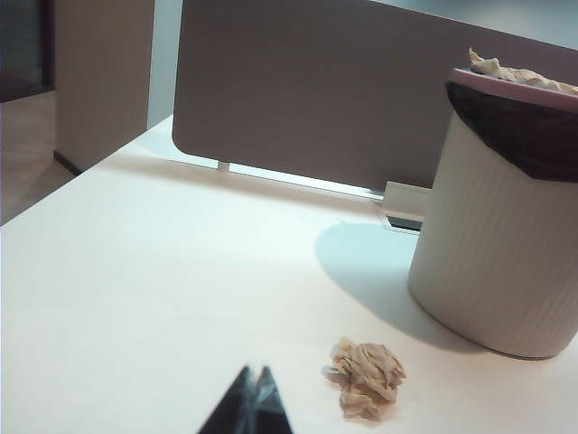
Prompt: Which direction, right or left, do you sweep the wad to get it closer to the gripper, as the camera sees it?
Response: left

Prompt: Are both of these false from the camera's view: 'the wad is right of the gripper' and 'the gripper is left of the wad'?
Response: no

